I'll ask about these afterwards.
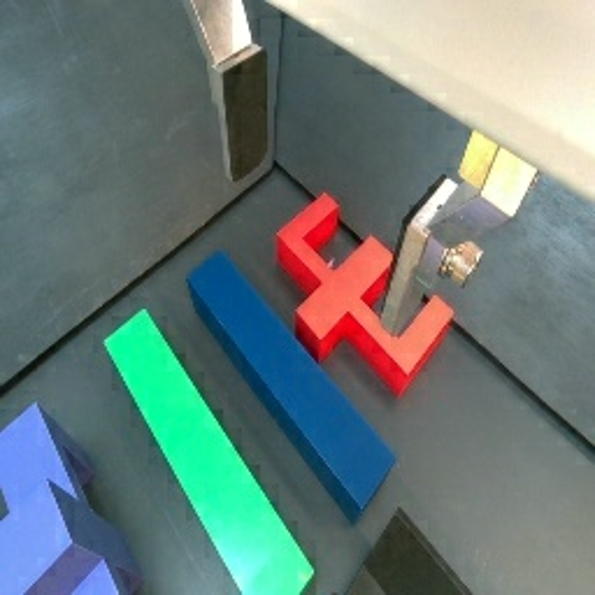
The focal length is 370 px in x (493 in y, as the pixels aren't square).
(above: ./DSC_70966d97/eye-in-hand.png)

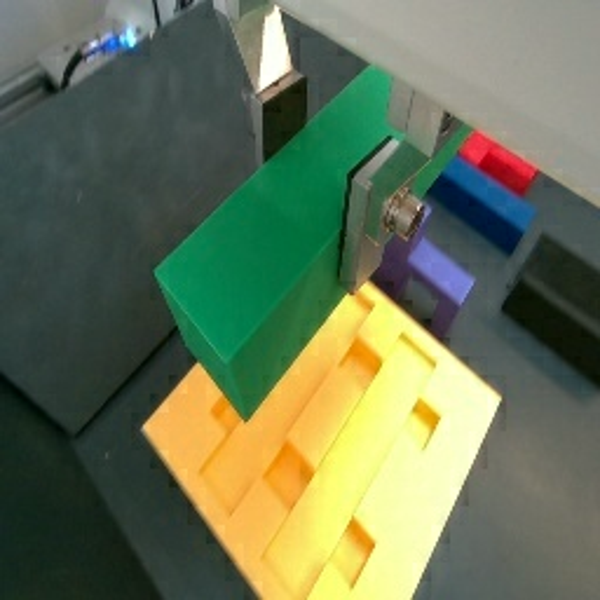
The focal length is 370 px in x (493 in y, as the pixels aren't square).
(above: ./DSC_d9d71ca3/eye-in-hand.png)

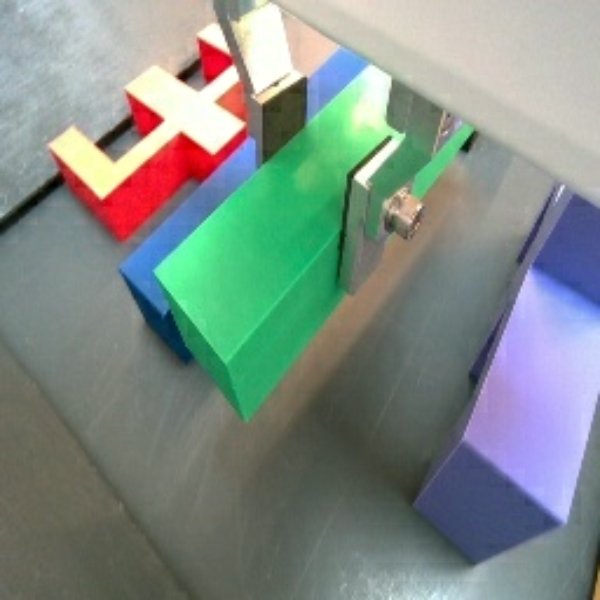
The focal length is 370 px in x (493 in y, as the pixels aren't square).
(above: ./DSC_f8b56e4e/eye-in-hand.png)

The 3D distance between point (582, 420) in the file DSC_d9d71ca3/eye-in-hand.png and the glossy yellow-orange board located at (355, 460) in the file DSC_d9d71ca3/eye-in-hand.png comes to 253mm.
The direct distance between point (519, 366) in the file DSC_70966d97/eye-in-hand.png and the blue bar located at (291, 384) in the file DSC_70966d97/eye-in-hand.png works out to 195mm.
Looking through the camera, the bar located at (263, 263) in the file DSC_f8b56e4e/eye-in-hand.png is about 129mm away.
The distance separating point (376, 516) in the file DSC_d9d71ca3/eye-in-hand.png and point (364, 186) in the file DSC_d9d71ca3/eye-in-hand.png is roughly 246mm.
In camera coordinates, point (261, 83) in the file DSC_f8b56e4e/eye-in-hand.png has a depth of 147mm.
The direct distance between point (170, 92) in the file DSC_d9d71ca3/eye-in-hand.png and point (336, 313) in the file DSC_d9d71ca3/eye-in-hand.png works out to 255mm.
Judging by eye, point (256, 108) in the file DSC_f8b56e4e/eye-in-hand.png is 148mm from the camera.
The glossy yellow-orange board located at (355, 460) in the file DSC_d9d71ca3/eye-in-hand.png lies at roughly 319mm from the camera.
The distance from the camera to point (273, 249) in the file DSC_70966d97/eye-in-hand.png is 380mm.
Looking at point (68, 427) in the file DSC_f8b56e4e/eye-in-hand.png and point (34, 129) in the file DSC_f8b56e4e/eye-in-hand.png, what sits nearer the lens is point (68, 427) in the file DSC_f8b56e4e/eye-in-hand.png.
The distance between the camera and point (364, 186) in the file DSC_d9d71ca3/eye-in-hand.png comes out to 105mm.
